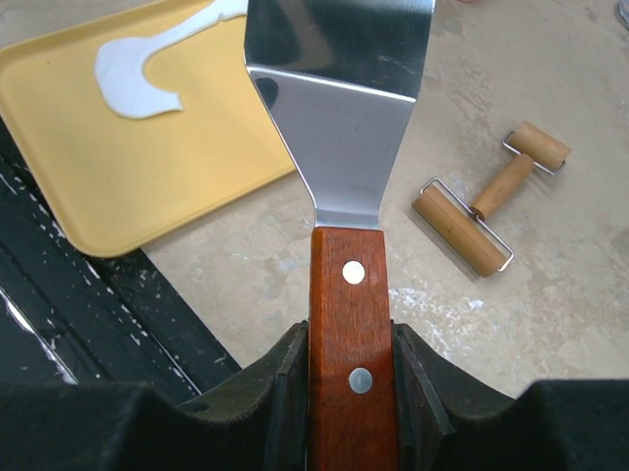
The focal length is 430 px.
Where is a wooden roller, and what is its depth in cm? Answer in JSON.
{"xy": [459, 231], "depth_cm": 41.4}
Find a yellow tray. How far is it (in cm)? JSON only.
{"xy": [132, 176], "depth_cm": 38.3}
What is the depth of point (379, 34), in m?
0.163
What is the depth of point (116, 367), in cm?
34.0
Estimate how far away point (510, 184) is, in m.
0.440
